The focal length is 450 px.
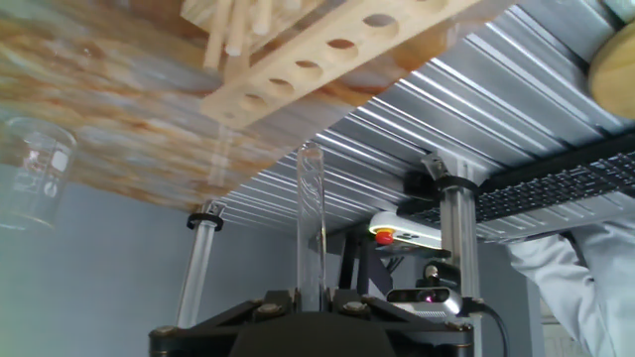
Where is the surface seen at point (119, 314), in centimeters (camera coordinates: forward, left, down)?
(89.8, 40.0, 28.0)

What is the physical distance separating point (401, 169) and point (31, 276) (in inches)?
27.55

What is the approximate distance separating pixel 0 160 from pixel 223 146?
0.26 meters

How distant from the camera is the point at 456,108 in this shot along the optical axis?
1.481 ft

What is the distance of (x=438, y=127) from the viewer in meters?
0.49

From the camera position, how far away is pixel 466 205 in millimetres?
543

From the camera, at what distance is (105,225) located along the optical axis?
0.91 meters

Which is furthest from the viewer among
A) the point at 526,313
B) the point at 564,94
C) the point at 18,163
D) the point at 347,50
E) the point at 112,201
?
the point at 526,313

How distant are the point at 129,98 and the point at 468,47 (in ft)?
1.15

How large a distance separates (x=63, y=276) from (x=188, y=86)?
1.964ft

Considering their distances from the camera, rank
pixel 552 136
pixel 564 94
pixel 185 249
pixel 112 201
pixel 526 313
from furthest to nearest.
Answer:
pixel 526 313 > pixel 185 249 > pixel 112 201 > pixel 552 136 > pixel 564 94

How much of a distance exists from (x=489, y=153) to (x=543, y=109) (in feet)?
0.34

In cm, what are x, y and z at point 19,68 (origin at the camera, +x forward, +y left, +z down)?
(45.3, 30.3, -10.6)

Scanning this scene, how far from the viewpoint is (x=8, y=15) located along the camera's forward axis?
37.9cm

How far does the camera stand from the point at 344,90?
0.44 metres

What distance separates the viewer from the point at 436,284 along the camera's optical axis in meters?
0.48

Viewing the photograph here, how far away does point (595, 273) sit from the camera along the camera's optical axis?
1.05m

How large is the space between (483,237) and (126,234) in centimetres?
71.1

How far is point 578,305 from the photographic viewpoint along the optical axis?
105.2 centimetres

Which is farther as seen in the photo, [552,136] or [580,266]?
[580,266]

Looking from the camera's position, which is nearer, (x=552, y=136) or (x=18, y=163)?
(x=552, y=136)

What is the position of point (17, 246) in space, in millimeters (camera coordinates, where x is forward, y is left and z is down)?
(815, 549, 131)

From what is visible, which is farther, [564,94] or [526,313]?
[526,313]
